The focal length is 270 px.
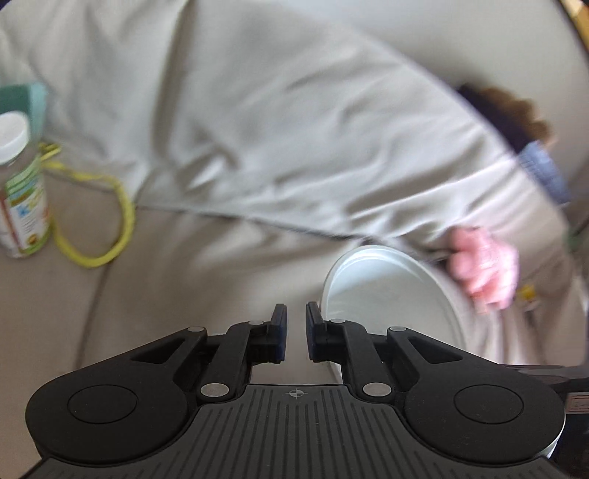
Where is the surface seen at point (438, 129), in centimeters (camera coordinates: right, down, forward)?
(22.8, -18.2, 36.8)

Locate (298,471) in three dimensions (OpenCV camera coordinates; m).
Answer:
(0.001, 0.041, 0.037)

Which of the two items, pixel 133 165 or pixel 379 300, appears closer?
pixel 379 300

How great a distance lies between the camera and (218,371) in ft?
0.224

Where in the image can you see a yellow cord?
(129, 216)

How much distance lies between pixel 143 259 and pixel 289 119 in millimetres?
258

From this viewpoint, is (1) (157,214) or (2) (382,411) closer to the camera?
(2) (382,411)

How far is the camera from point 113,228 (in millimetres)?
270

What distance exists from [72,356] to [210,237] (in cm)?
20.1

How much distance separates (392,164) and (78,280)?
1.478 ft

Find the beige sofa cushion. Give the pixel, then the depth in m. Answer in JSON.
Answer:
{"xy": [184, 294], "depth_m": 0.252}

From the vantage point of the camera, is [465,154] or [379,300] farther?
[465,154]

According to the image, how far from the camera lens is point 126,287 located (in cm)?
23.5

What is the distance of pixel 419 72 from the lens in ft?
1.012

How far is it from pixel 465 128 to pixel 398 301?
0.362 meters

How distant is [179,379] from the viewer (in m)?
0.066

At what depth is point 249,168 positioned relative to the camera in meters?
0.388

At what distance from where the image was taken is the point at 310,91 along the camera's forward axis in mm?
326

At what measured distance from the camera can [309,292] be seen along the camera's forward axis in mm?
308
